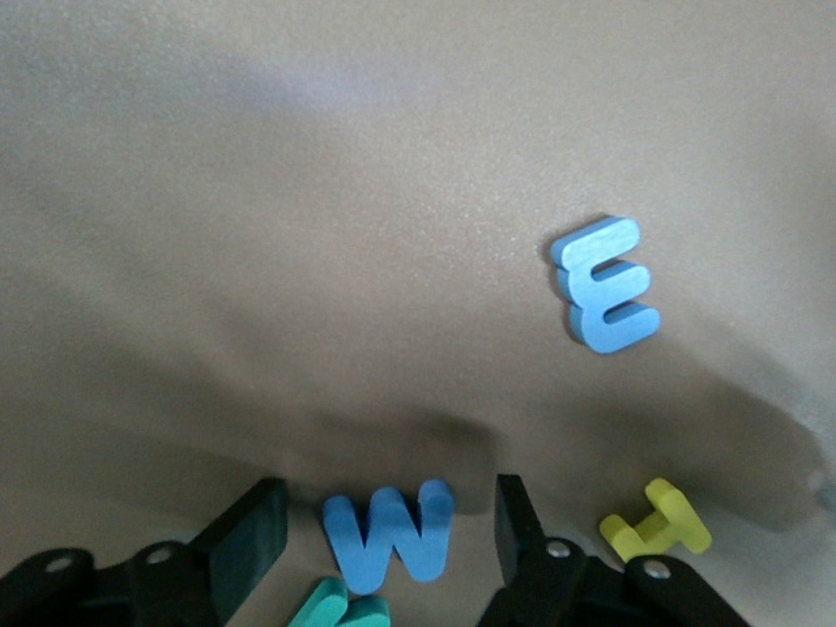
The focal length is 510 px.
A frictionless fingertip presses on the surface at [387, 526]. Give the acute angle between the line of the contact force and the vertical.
around 1°
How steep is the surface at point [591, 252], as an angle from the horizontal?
around 0°
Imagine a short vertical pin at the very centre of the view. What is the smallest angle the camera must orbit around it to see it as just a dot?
around 18°
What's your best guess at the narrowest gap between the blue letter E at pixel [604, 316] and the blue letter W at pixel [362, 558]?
around 2.3 inches
